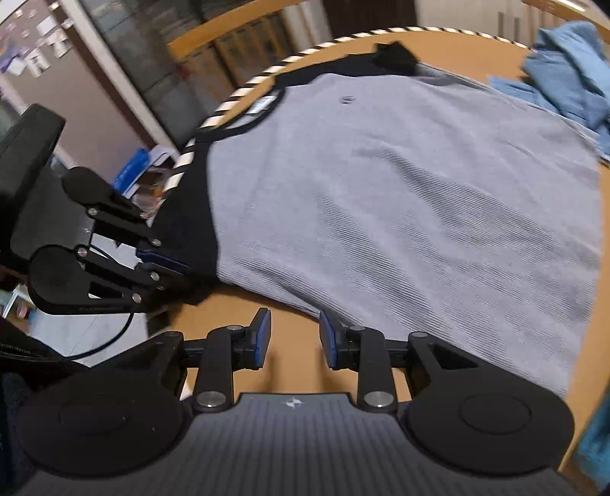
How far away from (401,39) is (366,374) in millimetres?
655

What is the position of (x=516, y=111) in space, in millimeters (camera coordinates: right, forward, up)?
(282, 247, 183)

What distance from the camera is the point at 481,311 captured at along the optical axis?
17.7cm

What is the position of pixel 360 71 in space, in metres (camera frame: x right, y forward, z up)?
(0.103, 0.376, 0.292)

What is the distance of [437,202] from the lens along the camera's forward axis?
9.13 inches

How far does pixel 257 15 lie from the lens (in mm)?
629

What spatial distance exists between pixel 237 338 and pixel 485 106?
382mm

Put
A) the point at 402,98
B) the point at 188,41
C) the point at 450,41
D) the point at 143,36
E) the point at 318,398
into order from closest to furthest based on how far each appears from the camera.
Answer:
1. the point at 318,398
2. the point at 402,98
3. the point at 450,41
4. the point at 188,41
5. the point at 143,36

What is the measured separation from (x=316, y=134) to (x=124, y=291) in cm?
27.2

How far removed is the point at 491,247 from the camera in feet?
0.646

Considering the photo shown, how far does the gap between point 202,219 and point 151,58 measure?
176.3 cm

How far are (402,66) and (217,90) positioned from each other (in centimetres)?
181.0

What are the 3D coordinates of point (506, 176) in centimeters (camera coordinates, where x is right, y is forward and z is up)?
(21.2, 22.2, 8.0)

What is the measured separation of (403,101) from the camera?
1.038 feet

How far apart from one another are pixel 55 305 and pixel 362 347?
0.591 feet

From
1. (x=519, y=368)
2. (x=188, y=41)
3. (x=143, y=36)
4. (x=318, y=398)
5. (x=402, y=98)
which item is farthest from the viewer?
(x=143, y=36)

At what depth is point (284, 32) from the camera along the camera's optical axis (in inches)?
64.86

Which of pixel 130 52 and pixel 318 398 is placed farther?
pixel 130 52

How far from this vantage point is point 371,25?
1441 millimetres

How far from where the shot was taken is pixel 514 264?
0.183m

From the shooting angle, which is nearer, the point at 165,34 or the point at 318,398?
the point at 318,398

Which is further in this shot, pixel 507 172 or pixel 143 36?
pixel 143 36

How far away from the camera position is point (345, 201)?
0.861 feet
